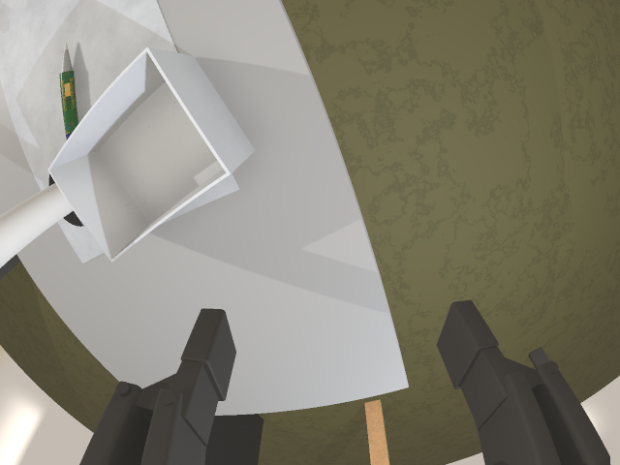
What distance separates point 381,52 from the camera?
2.583 feet

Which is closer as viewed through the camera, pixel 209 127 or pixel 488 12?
pixel 209 127

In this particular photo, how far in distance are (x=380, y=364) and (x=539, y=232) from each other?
1206mm

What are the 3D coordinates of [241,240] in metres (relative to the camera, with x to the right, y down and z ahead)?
(-0.074, 0.009, 0.303)

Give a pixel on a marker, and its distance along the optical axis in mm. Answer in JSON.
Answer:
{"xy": [68, 94], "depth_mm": 208}

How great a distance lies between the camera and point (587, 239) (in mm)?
1071

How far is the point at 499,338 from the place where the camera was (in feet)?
4.573

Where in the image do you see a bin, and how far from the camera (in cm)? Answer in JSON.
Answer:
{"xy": [147, 149], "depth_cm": 25.3}

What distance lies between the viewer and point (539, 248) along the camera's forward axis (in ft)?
3.620

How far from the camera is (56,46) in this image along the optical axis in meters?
0.190

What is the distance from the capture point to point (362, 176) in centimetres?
98.8

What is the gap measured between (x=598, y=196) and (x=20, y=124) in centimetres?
204.8

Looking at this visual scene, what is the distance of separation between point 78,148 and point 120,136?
0.052 m

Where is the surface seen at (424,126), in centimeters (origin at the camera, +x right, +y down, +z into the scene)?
(39.8, -36.8, 89.4)

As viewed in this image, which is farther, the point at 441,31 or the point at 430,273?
the point at 430,273

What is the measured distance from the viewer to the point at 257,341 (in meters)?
0.377

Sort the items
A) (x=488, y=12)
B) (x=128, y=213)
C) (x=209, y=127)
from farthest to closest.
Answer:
(x=488, y=12) → (x=128, y=213) → (x=209, y=127)

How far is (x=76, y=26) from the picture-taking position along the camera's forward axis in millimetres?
184

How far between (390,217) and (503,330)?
1.099m
